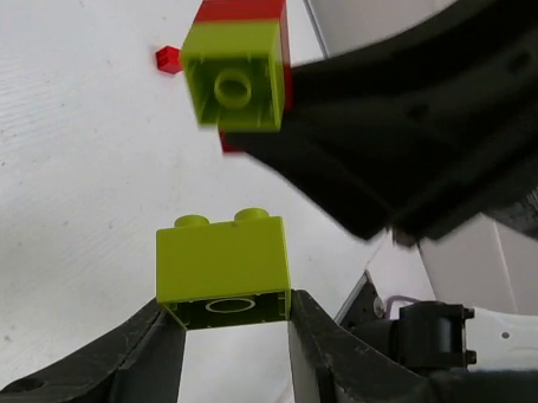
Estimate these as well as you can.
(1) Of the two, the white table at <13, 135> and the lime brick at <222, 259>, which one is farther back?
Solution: the white table
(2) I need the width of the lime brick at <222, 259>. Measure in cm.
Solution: 3.6 cm
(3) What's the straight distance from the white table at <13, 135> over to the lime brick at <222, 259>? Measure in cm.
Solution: 23.3 cm
